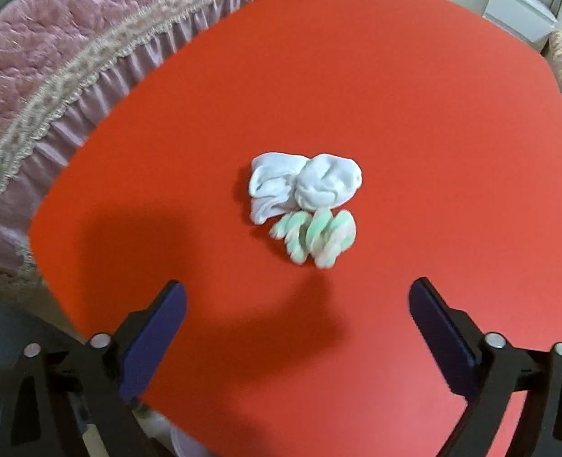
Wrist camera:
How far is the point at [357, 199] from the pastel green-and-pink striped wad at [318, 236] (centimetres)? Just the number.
5.7
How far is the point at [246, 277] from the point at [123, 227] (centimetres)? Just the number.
10.6
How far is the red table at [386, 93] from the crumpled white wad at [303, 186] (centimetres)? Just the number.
15.8
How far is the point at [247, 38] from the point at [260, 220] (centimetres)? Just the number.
24.4
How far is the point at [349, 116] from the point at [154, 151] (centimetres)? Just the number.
17.2
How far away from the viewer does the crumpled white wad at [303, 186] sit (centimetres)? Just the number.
15.7
